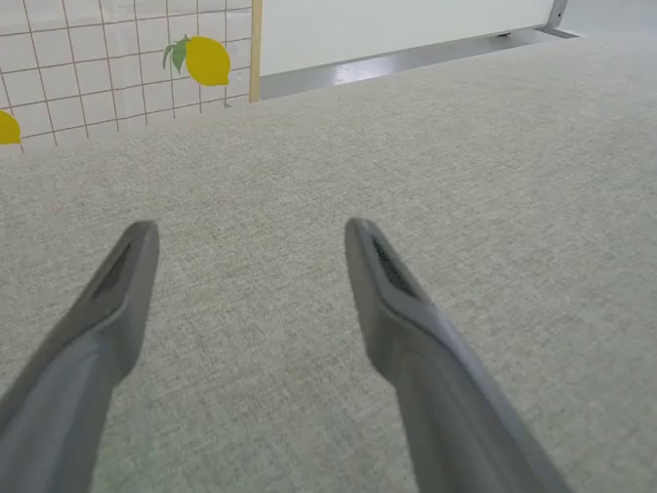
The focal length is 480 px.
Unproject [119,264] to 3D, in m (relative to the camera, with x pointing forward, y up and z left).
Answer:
(0.092, -0.004, 0.042)

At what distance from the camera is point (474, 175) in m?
0.232

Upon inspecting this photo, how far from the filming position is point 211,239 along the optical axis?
0.569 feet

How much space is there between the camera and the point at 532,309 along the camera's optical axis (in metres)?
0.168

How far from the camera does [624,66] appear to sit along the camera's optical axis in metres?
0.408

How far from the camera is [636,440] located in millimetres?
138

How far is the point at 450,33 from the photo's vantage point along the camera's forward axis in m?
1.324

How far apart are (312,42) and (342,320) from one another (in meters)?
1.024

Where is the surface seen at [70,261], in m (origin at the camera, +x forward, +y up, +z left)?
(0.157, -0.006, 0.091)

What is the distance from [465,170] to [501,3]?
4.506 ft

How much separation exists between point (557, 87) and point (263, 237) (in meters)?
0.267

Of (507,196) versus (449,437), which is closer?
(449,437)

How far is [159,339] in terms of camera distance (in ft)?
0.446

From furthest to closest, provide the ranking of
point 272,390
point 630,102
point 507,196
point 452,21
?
point 452,21
point 630,102
point 507,196
point 272,390

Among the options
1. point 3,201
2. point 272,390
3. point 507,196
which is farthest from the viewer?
point 507,196

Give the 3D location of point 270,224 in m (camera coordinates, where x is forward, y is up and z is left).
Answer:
(0.185, 0.009, 0.023)

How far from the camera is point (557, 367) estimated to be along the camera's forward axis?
15.1 centimetres

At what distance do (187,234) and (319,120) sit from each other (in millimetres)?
125

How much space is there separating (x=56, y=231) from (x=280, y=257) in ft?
0.286

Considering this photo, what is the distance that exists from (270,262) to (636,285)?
124mm

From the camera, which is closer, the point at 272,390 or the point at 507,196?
the point at 272,390

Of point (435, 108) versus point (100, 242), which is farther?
point (435, 108)

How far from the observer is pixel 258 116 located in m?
0.268
